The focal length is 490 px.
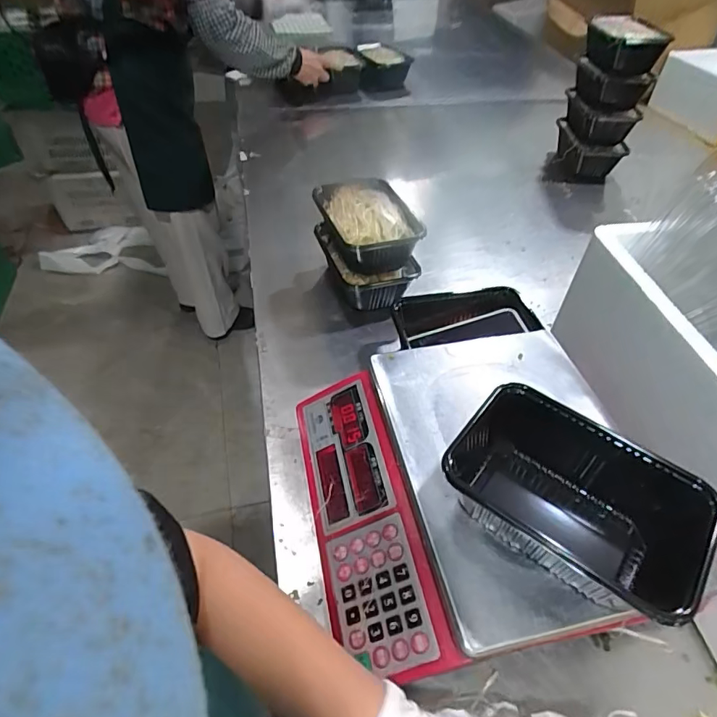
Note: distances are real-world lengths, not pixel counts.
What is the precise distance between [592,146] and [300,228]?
0.620 meters

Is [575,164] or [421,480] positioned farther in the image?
[575,164]

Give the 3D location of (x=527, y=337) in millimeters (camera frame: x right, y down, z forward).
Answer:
(190, -23, 548)

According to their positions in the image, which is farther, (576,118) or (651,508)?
(576,118)

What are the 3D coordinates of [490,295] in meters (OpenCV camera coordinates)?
(0.184, -0.087, 0.679)

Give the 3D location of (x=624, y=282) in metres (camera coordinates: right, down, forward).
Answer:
(0.278, -0.080, 0.510)

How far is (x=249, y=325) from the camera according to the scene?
1858 millimetres

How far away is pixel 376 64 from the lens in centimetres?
122.5

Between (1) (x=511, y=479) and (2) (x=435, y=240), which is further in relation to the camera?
(2) (x=435, y=240)

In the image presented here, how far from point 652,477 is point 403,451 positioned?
0.658ft

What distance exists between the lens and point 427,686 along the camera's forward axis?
1.359 ft

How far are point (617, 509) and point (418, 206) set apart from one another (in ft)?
2.191

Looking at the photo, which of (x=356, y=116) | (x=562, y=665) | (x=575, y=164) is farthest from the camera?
(x=356, y=116)

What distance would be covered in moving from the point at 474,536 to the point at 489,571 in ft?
0.093

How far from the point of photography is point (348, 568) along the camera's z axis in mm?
434

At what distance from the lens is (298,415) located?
567 millimetres

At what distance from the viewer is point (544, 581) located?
0.373 metres

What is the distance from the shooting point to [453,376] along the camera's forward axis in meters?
0.519

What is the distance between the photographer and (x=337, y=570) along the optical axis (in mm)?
437

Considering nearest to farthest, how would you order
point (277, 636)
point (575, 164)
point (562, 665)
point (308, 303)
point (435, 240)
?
1. point (277, 636)
2. point (562, 665)
3. point (308, 303)
4. point (435, 240)
5. point (575, 164)

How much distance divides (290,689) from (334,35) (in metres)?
1.854

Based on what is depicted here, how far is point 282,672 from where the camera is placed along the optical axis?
319 millimetres

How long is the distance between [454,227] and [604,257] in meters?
0.406
